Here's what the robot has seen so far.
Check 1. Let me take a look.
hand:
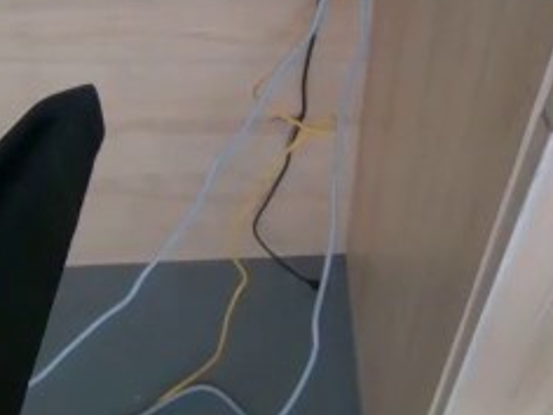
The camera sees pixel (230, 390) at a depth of 112.4 cm.
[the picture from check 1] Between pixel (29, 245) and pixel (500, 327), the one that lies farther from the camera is pixel (500, 327).
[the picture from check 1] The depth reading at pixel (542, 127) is 39.9 cm.
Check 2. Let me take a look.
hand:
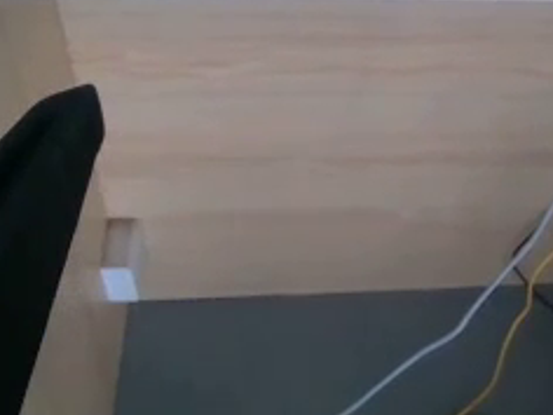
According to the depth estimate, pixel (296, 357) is 113.7 cm from the camera.
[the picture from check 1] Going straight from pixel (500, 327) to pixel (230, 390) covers 66.7 cm.
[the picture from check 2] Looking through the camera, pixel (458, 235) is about 110.6 cm away.
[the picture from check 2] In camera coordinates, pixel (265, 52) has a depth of 81.3 cm.
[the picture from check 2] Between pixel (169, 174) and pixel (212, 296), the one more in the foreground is pixel (169, 174).
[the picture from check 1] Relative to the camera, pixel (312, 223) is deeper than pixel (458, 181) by 62.6 cm.
